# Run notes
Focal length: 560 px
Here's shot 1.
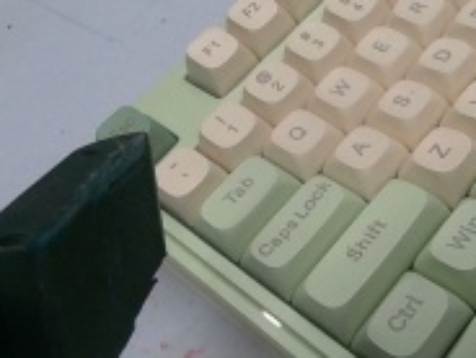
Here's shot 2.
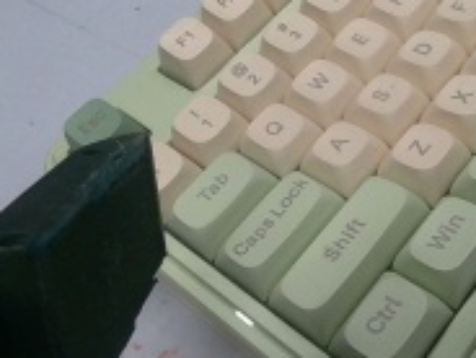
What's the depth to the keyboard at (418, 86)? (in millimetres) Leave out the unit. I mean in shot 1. 149
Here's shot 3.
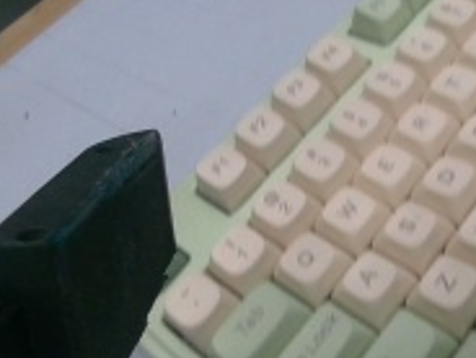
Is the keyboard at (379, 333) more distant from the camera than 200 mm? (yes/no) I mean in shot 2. no
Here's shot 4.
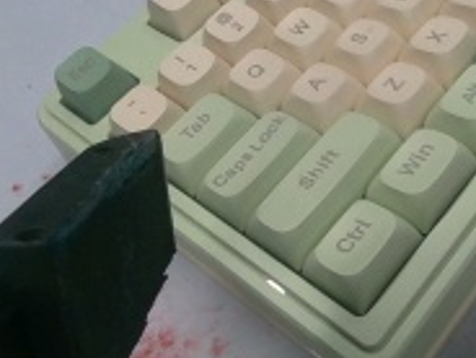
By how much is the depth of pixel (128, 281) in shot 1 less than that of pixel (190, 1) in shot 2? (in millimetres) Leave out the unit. 170
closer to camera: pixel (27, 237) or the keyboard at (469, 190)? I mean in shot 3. pixel (27, 237)
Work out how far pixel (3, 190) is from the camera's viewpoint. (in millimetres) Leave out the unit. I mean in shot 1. 249
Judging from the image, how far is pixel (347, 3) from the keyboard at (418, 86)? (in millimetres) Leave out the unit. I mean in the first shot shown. 43
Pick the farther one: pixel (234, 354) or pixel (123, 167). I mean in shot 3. pixel (234, 354)
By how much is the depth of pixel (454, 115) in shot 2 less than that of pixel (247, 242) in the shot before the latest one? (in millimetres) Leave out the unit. 33
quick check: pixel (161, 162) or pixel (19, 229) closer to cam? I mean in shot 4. pixel (19, 229)
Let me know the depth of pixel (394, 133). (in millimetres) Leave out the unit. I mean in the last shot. 135
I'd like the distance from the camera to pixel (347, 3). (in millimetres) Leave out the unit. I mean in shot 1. 176
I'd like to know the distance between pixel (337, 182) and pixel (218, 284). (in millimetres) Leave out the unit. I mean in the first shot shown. 40
